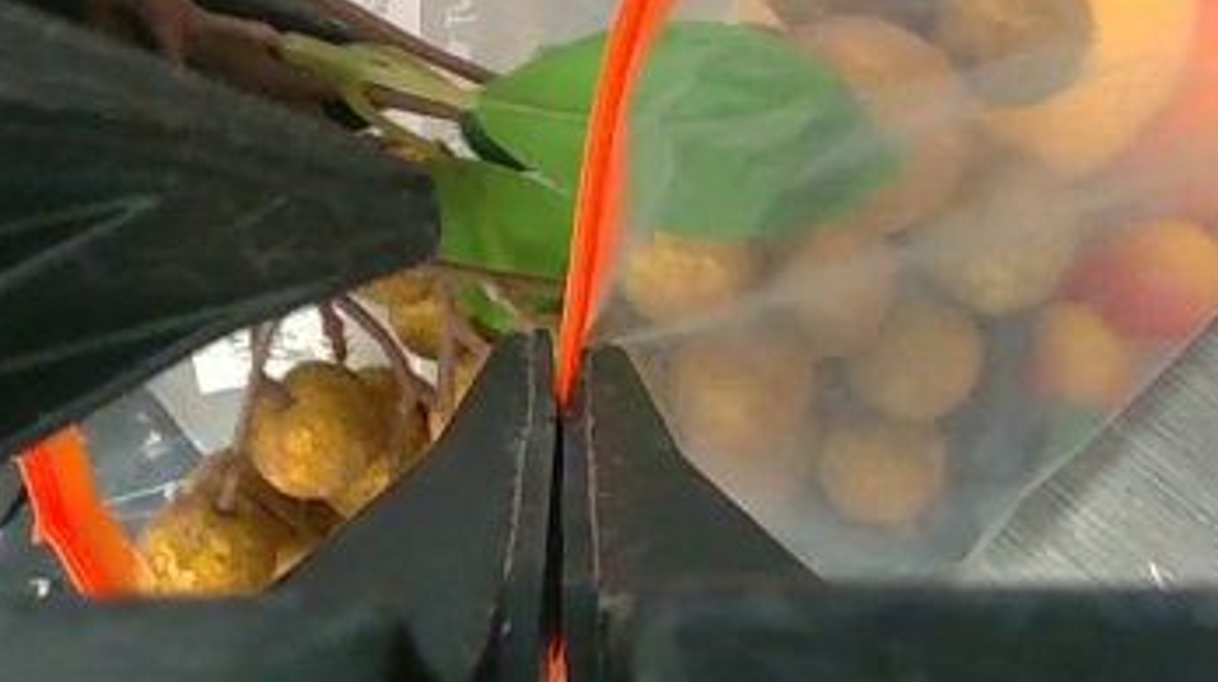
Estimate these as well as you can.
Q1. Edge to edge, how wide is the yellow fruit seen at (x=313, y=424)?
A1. 0.022 m

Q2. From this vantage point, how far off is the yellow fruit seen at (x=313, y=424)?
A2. 0.207 m

